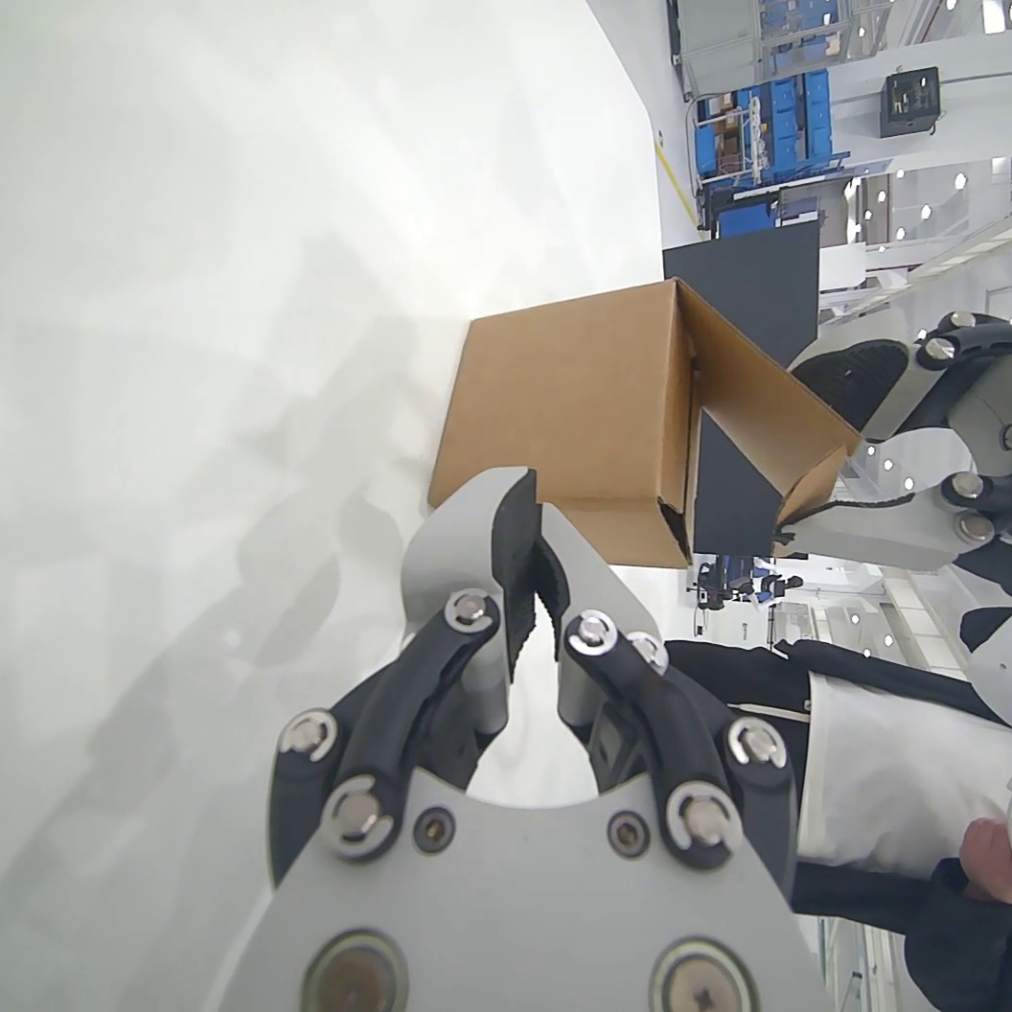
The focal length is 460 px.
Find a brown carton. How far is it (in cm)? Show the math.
Pixel: (589, 391)
Opposite edges: (460, 362), (833, 483)
Apparent size = sqrt((833 - 460)**2 + (483 - 362)**2) = 392 px
Real size ~ 14.1 cm
Depth = focal length * real size / apparent size = 460 * 14.1 / 392 = 16.5 cm
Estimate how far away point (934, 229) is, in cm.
537.0
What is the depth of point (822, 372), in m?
0.151
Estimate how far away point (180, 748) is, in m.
0.094
